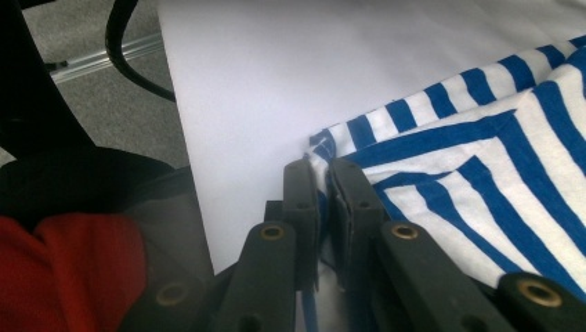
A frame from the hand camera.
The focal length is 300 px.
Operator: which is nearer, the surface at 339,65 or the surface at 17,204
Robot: the surface at 339,65
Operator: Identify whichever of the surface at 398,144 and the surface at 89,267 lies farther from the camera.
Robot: the surface at 89,267
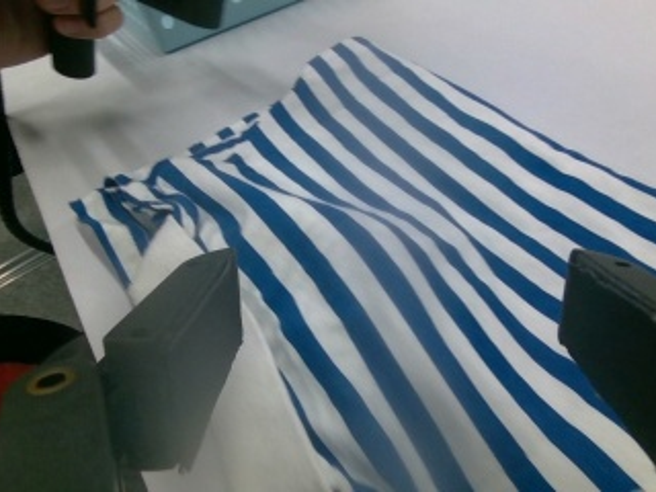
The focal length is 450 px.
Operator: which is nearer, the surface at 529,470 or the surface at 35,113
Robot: the surface at 529,470
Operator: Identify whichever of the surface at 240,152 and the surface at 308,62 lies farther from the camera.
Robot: the surface at 308,62
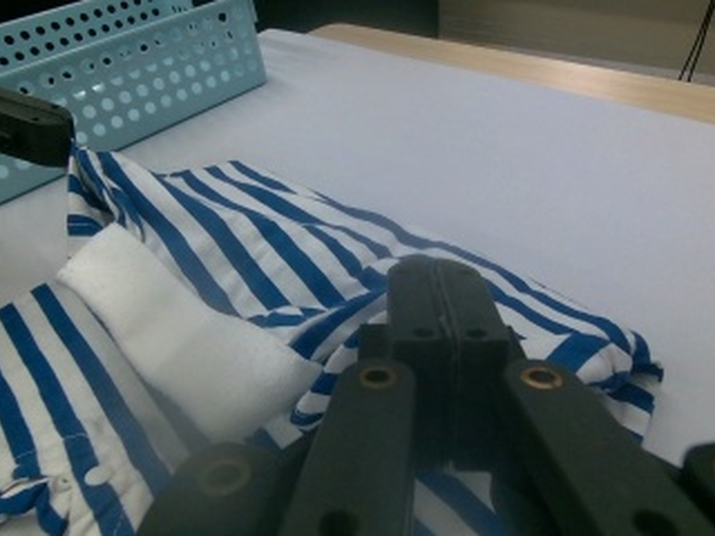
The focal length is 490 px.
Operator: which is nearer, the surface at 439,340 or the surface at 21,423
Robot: the surface at 439,340
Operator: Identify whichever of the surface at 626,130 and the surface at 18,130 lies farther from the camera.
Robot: the surface at 626,130
